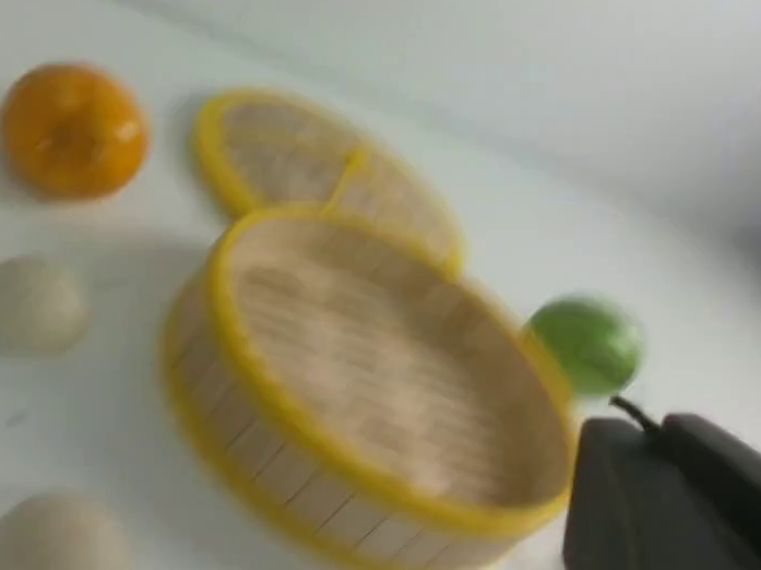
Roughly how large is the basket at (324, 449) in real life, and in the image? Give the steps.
True size ≈ 19.1 cm
Edges: (211, 252), (515, 543)
Size in the image = √((515 − 211)² + (543 − 252)²) = 421 px
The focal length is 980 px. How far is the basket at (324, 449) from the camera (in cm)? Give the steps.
Depth = focal length × true size ÷ size in the image = 980 × 19.1 ÷ 421 = 44.5 cm
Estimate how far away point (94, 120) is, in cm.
51.1
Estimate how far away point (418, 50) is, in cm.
90.8
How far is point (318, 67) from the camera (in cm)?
89.4
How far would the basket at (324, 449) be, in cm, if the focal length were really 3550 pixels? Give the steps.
Depth = focal length × true size ÷ size in the image = 3550 × 19.1 ÷ 421 = 161.1 cm
